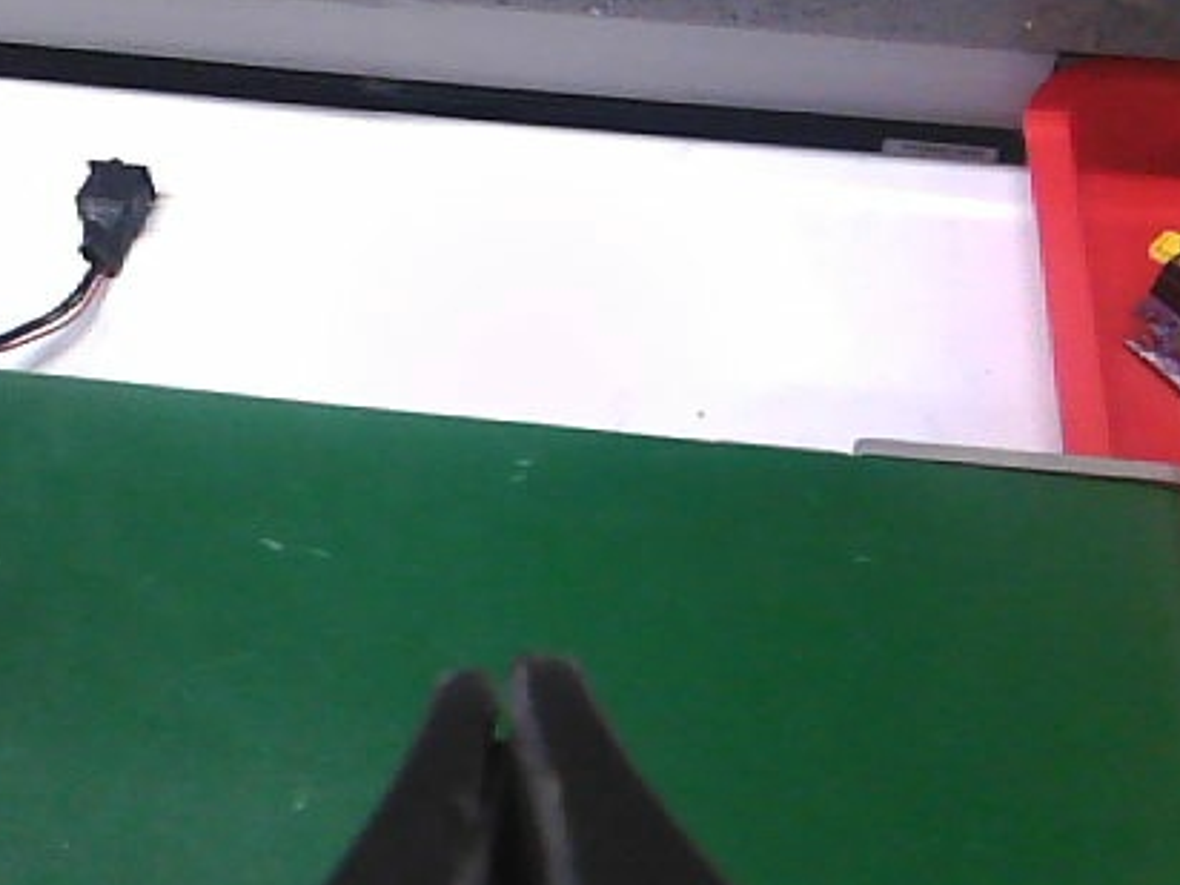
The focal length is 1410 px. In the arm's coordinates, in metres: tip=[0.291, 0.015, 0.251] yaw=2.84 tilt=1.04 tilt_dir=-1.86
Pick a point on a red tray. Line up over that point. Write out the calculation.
Red tray: pixel (1132, 428)
Going straight down, the gripper lands: below the picture
Gap right in the picture ≈ 0.175 m
Gap up in the picture ≈ 0.200 m
Picture right, in the arm's axes = (cos(yaw), sin(yaw)) = (cos(2.84), sin(2.84)) = (-0.955, 0.297)
Picture up, in the arm's axes = (-sin(yaw), cos(yaw)) = (-0.297, -0.955)
Move = gap right * picture right + gap up * picture up = 0.175 * (-0.955, 0.297) + 0.200 * (-0.297, -0.955) = (-0.227, -0.139) m
Goal = tip + move = (0.291, 0.015) + (-0.227, -0.139) = (0.064, -0.124) m
Length of the move = sqrt((-0.227)^2 + (-0.139)^2) = 0.266 m
Lined up already (within 0.02 m)? 0.266 >= 0.02, so no
